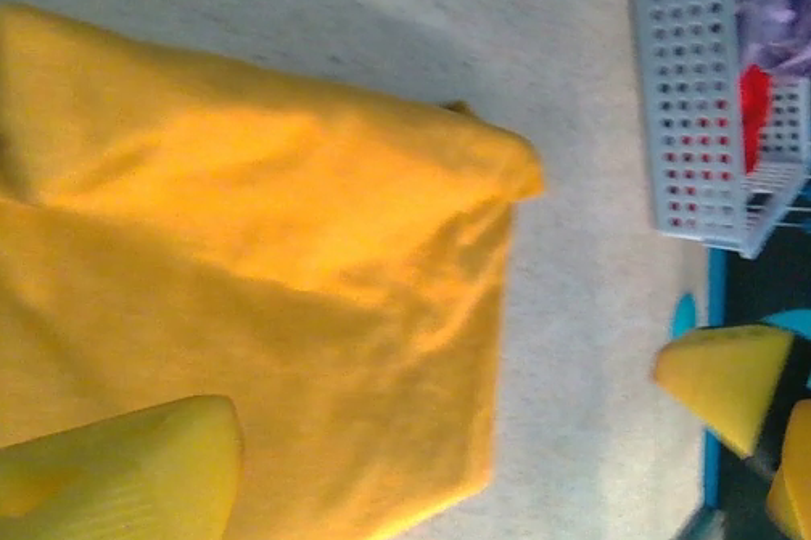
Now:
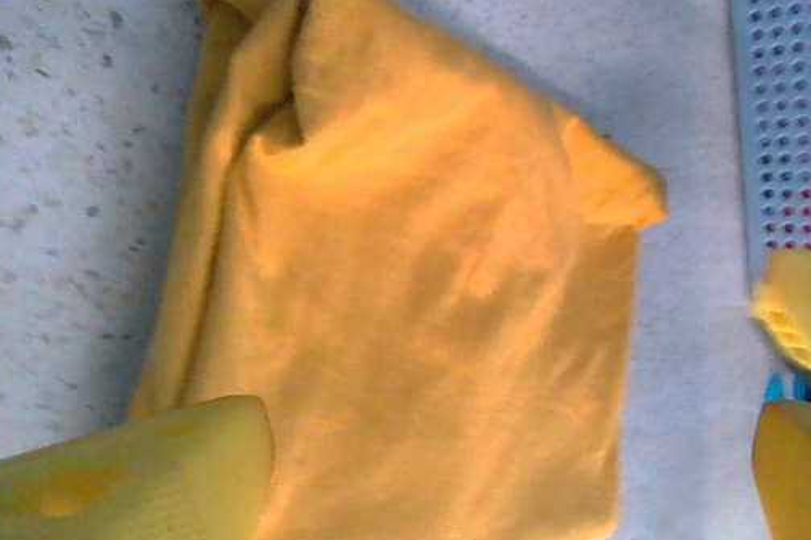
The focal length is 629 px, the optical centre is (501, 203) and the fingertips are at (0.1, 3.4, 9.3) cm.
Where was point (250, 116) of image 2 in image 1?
out of view
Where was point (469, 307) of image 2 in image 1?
[296, 310]
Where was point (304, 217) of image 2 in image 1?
[64, 258]
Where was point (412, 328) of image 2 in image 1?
[229, 340]
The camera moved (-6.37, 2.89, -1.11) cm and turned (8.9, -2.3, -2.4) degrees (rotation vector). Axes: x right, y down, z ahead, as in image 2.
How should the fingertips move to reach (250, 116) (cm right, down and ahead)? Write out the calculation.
Same point in image 1: out of view, so can't triangulate
Depth ≈ 15.6 cm
Right of the camera = (x - centre x) × depth / focal length = (250 - 501) × 15.6 / 629 = -6.2 cm
Down from the camera = (y - centre y) × depth / focal length = (116 - 203) × 15.6 / 629 = -2.2 cm
Offset = (right, down, depth) - fingertips = (-6.2, -2.2, 15.6) - (0.1, 3.4, 9.3) = (-6.3, -5.6, 6.3) cm
Between the fingers? no
